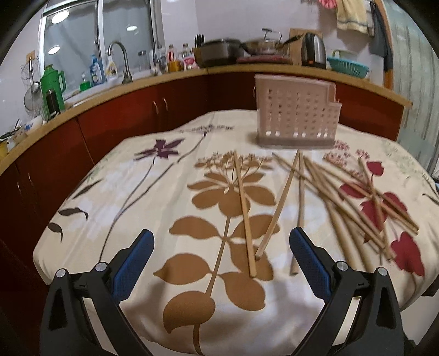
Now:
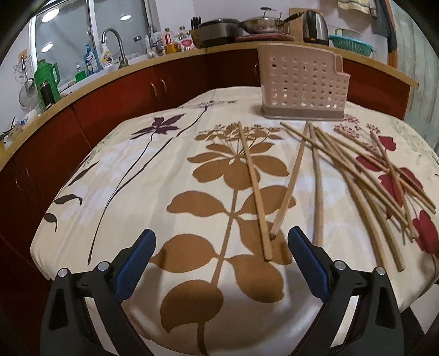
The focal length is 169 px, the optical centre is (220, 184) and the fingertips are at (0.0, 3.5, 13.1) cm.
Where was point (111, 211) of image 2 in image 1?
[118, 230]
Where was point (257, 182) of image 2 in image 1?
[247, 210]
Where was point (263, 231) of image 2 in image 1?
[249, 253]
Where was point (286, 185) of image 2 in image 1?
[273, 213]
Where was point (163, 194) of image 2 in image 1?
[165, 216]
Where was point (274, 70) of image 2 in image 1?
[270, 102]
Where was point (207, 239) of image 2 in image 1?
[202, 258]
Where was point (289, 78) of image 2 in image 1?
[283, 109]
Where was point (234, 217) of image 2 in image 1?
[226, 241]
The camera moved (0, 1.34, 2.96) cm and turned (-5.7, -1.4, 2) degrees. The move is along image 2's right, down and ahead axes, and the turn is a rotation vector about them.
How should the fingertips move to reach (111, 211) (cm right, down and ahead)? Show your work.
Same point in image 1: (118, 230)
Lens distortion: large, but it mostly cancels out here
With the camera's turn undone = (118, 230) rotated by (5.7, 1.4, -2) degrees = (127, 215)
Parallax in x = 127 - 111 = 16 px
Pixels from centre = 127 - 220 = -93 px
Depth = (focal length × move right - pixels from centre × move ahead) / parallax = (169 × 0 - (-93) × 2.96) / 16 = (0 - (-275.28)) / 16 = 275.28 / 16 = 17.2 cm
Right of the camera ≈ -13.2 cm
Down from the camera ≈ 3.4 cm
From the fingertips = (right, down, depth) - fingertips = (-13.2, 3.4, 17.2) - (0.0, 3.5, 13.1) = (-13.2, -0.1, 4.1) cm
Is that point where the fingertips would close? no
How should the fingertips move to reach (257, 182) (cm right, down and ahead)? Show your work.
Same point in image 1: (247, 210)
Lens distortion: too large to triangulate
Depth by eye ≈ 18.0 cm
Right of the camera = (x - centre x) × depth / focal length = (257 - 220) × 18.0 / 169 = 3.9 cm
Down from the camera = (y - centre y) × depth / focal length = (182 - 184) × 18.0 / 169 = -0.2 cm
From the fingertips = (right, down, depth) - fingertips = (3.9, -0.2, 18.0) - (0.0, 3.5, 13.1) = (3.9, -3.7, 4.9) cm
Is that point where the fingertips would close? no
